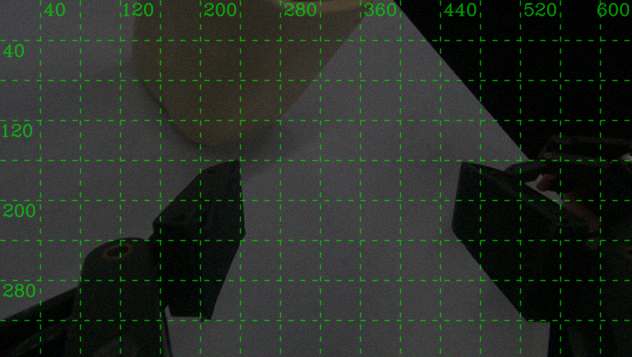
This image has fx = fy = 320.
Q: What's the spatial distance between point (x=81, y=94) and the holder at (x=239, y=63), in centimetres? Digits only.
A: 10.4
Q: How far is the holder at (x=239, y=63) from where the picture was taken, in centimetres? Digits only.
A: 14.0
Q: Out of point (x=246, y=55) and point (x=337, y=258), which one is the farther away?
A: point (x=337, y=258)
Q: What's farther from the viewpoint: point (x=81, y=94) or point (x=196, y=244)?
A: point (x=81, y=94)
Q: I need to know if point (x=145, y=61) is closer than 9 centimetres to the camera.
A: No.
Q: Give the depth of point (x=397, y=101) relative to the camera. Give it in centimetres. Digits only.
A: 35.0
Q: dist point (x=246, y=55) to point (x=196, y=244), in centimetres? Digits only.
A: 9.5
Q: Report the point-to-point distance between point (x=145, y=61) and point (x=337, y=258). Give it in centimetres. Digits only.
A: 16.8
